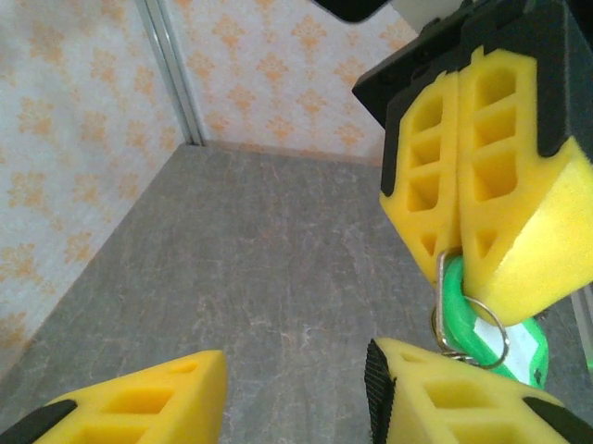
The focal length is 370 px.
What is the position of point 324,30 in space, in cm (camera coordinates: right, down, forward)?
(5.2, -30.6, 57.6)

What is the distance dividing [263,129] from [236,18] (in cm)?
21.6

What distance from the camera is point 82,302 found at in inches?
21.19

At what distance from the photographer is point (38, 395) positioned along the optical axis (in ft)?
1.483

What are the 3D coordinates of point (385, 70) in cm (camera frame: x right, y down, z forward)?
(3.5, -5.7, 13.5)

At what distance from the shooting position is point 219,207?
0.647 meters

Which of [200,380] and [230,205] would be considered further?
[230,205]

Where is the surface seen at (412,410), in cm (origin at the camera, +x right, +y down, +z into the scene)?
(2.0, 3.2, 6.1)

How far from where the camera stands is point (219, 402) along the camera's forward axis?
3.34 inches

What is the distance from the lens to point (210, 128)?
0.794 meters

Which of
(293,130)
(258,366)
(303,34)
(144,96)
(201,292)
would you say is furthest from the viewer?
(293,130)

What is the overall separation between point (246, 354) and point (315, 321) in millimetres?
100

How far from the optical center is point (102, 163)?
587mm

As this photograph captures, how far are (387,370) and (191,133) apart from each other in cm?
77.9

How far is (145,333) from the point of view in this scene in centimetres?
49.6

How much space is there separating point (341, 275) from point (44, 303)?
0.431 metres

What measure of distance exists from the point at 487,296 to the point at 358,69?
1.966ft

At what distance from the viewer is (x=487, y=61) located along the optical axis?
0.091 meters

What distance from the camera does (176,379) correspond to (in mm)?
73

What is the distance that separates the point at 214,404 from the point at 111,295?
20.83 inches

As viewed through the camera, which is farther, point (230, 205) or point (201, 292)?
point (230, 205)

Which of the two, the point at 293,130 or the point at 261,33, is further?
the point at 293,130

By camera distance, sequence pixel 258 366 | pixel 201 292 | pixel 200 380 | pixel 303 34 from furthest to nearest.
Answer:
pixel 303 34
pixel 201 292
pixel 258 366
pixel 200 380
